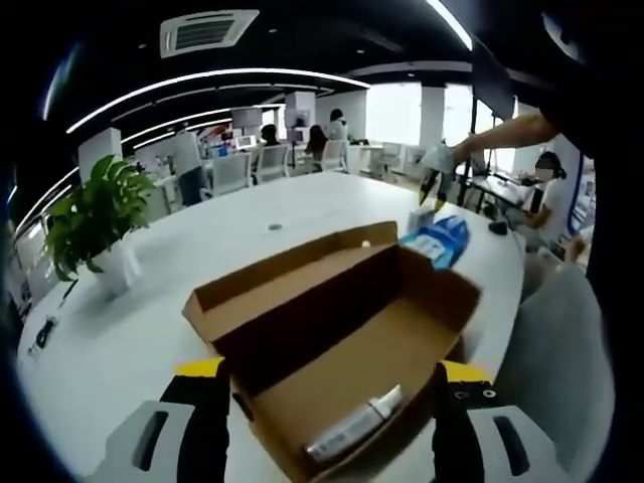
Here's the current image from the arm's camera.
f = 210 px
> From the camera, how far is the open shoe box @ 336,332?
1.0 feet
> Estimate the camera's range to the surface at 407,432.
0.6 feet
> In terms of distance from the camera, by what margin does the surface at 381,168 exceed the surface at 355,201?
11.4 feet
